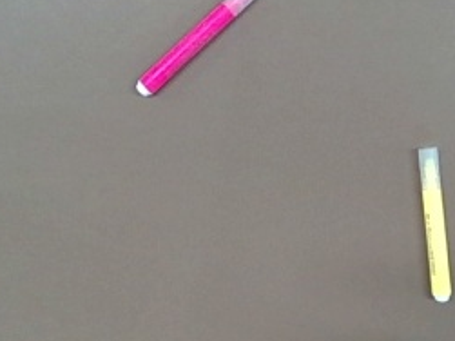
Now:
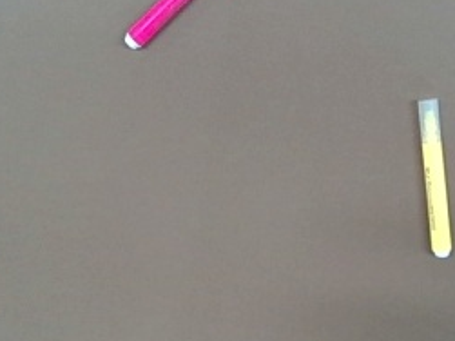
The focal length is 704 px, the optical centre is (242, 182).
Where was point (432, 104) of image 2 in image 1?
[432, 152]
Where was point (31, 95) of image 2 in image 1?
[45, 138]
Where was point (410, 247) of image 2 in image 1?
[411, 292]
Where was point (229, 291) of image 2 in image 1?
[233, 333]
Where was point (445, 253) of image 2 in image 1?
[444, 297]
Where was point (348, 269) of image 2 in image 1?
[350, 312]
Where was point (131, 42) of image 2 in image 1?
[142, 90]
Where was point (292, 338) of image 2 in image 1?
out of view
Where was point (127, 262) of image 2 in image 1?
[134, 303]
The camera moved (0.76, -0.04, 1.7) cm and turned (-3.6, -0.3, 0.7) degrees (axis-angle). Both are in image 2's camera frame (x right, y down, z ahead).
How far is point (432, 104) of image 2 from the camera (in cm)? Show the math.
Match in image 1: (432, 152)
Lens distortion: small
With the camera's turn undone = (432, 152) rotated by (3.6, 0.3, -0.7) degrees = (436, 105)
Shift in x = 436 - 432 = 4 px, too small to triangulate
Depth by eye ~ 56.4 cm
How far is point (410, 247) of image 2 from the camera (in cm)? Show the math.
Match in image 1: (411, 292)
Lens distortion: small
With the camera's turn undone = (411, 292) rotated by (3.6, 0.3, -0.7) degrees = (415, 245)
Shift in x = 415 - 410 = 5 px, too small to triangulate
Depth by eye ~ 59.4 cm
